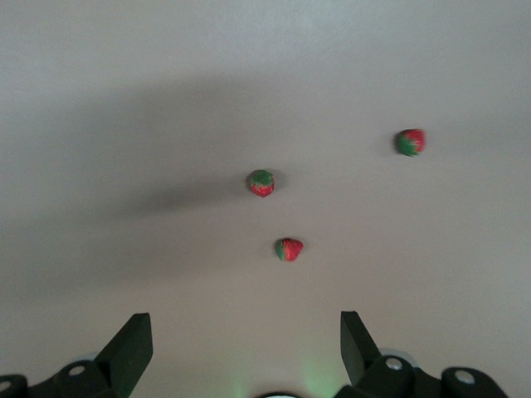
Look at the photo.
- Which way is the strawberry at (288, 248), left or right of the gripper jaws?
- Right.
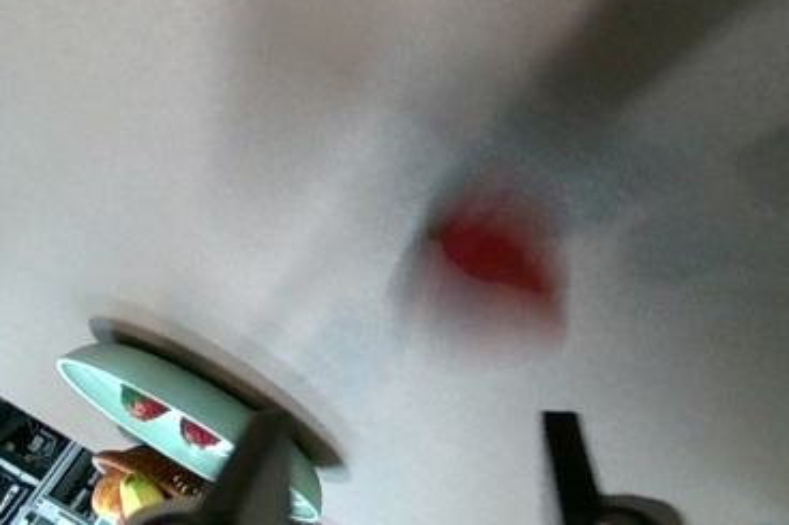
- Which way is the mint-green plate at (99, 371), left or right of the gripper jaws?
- Left.
